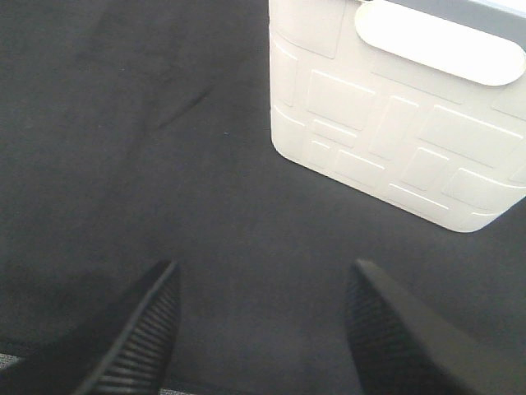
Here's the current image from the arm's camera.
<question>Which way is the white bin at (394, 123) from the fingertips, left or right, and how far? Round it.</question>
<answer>right 9 cm</answer>
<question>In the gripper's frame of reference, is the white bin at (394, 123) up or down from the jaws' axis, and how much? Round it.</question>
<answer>up 1 cm</answer>
